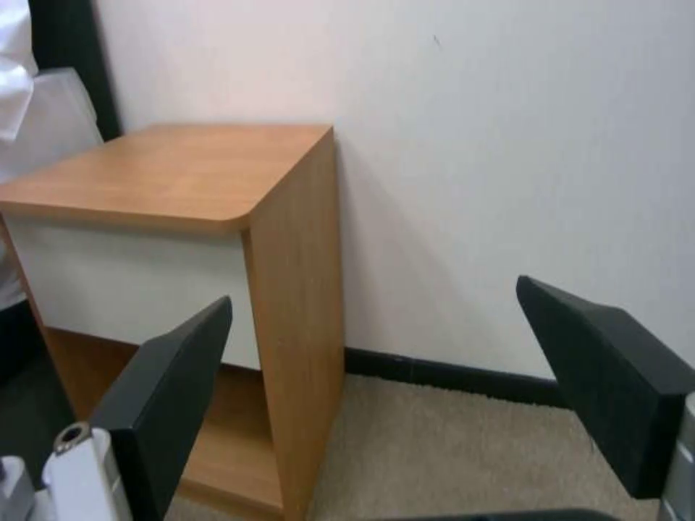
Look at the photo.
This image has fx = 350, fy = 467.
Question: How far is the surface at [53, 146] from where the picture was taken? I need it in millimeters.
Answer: It's about 585 millimeters away.

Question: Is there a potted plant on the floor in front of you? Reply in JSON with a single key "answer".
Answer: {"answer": "no"}

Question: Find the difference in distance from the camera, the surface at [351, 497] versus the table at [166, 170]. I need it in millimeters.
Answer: Something like 144 millimeters.

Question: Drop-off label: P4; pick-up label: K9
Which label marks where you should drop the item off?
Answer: You should drop the item off at P4.

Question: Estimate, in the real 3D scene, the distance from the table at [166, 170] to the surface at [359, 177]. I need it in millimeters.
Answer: 324 millimeters or so.

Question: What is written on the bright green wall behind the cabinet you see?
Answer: The wall behind the cabinet is white rather than bright green, and no writing can be made out on it.

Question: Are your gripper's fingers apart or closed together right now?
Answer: They are apart, with a wide gap between them.

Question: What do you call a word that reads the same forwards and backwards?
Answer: A word that reads the same in both directions is called a palindrome.

